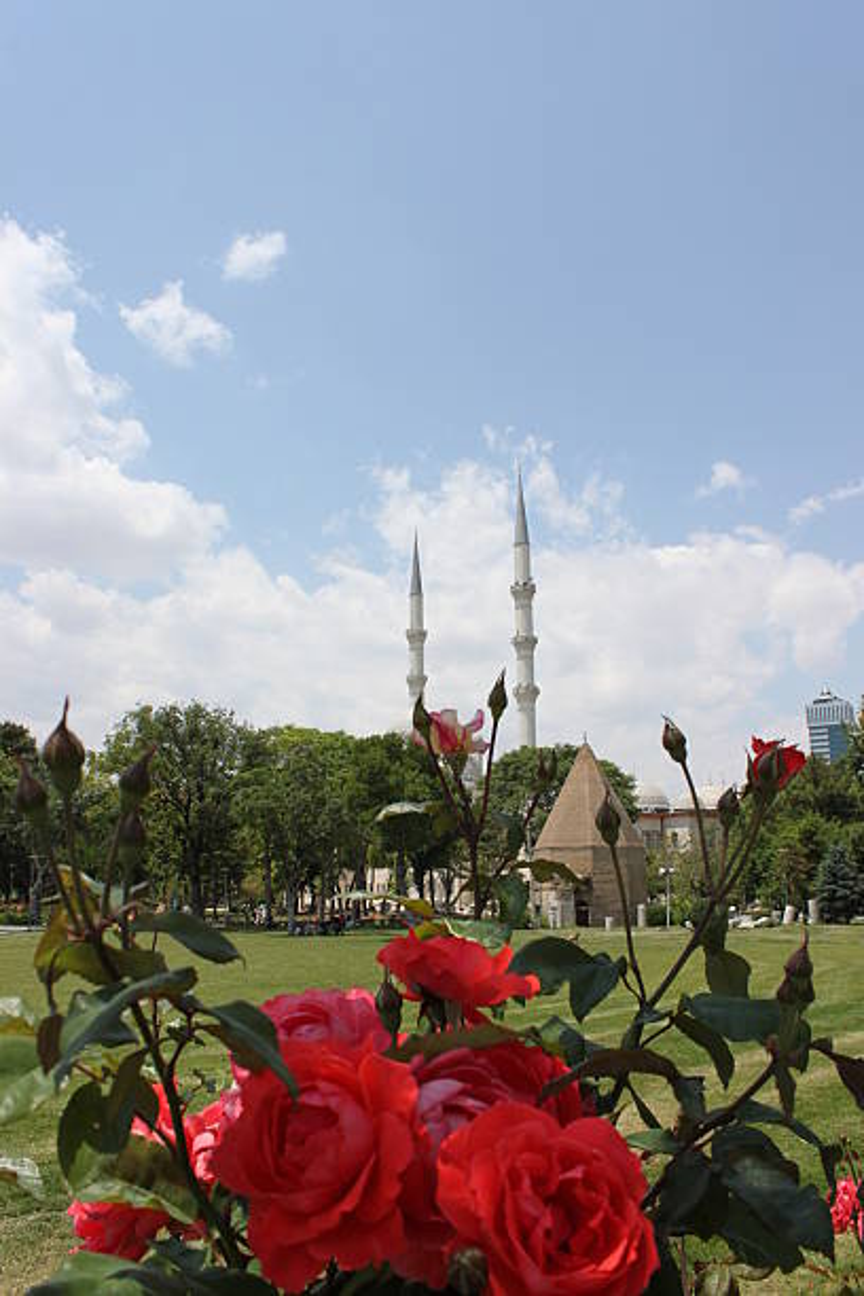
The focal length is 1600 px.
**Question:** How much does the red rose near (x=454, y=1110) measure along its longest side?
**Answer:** The longest side of the red rose near (x=454, y=1110) is approximately 11.7 cm.

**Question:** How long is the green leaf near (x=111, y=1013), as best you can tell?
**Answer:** The estimate for the length of the green leaf near (x=111, y=1013) is 6.9 cm.

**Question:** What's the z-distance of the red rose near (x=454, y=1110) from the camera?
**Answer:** The red rose near (x=454, y=1110) lies at roughly 72.3 cm from the camera.

